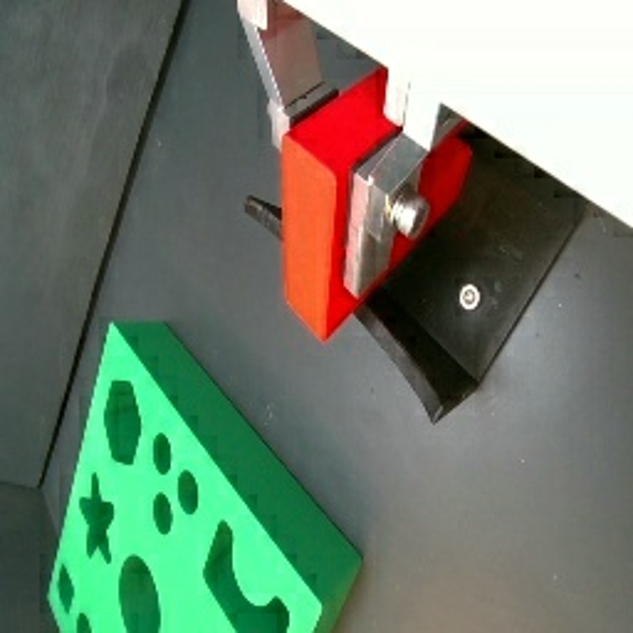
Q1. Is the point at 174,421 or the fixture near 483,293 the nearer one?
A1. The fixture near 483,293

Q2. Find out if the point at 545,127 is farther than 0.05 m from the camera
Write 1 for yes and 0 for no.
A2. 1

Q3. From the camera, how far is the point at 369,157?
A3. Roughly 11.8 cm

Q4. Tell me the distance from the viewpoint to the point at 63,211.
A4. Roughly 37.4 cm

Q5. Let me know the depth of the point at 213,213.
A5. Roughly 31.6 cm

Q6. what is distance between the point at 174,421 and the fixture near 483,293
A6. Roughly 20.4 cm

